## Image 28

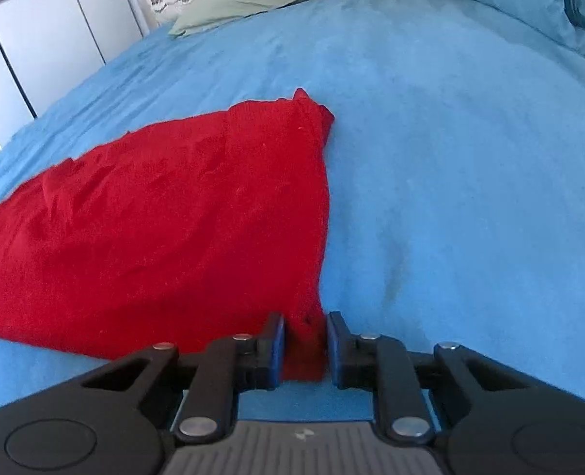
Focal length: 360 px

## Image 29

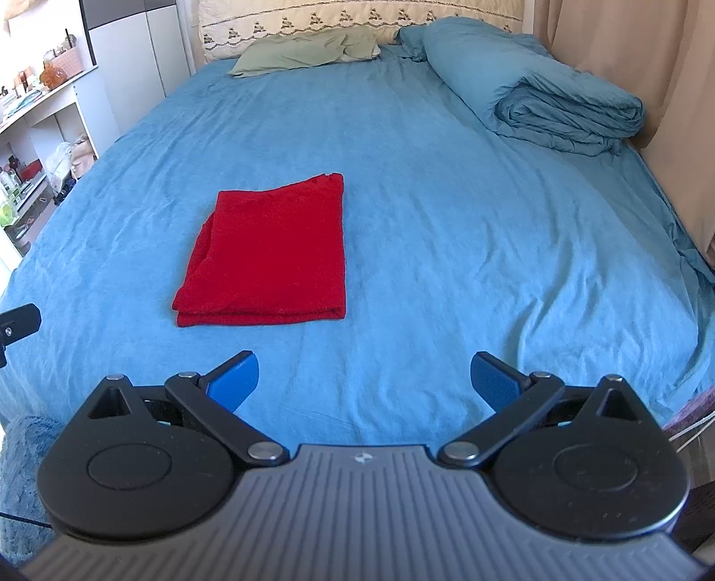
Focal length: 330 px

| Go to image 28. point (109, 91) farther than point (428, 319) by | 581 millimetres |
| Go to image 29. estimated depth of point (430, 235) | 484 millimetres |
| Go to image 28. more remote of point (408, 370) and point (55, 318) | point (55, 318) |
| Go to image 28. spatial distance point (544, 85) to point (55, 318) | 402 millimetres |
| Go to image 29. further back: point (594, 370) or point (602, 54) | point (602, 54) |
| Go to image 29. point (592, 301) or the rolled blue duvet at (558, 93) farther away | the rolled blue duvet at (558, 93) |
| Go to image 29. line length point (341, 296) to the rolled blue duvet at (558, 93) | 707 millimetres |
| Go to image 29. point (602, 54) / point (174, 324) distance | 1314 millimetres |
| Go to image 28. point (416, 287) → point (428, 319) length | 17 millimetres |
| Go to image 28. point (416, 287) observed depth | 146 millimetres |
